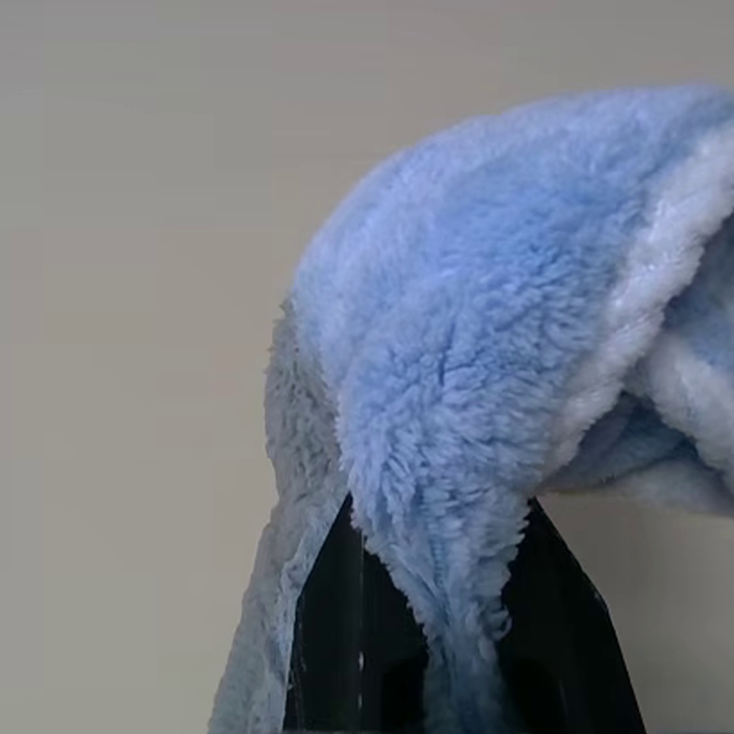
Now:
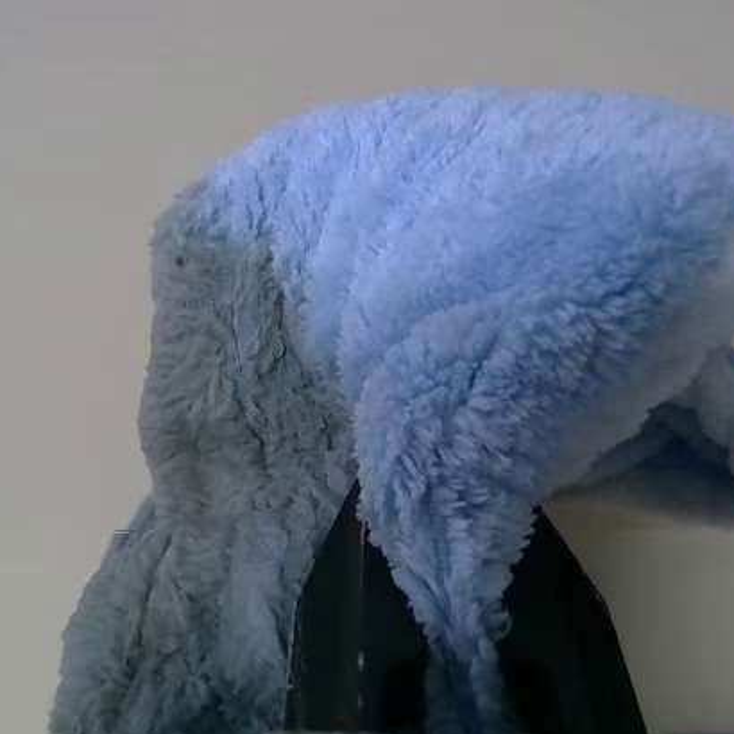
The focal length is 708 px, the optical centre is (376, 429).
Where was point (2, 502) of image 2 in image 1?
out of view
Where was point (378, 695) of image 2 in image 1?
on the gripper
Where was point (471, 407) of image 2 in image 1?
moved
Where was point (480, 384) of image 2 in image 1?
moved
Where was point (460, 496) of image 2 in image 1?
moved
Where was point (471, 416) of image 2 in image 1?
moved
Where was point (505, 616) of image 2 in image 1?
on the gripper
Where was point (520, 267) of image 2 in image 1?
moved
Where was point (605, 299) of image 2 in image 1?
moved
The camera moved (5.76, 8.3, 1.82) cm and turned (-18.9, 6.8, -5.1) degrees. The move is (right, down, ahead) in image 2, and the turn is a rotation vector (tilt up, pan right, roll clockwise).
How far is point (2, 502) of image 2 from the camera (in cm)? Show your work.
Match in image 1: out of view, so can't triangulate
Depth ≈ 14.8 cm
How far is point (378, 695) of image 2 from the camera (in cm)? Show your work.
Match in image 1: it moves with the camera, so can't triangulate
Depth ≈ 7.5 cm
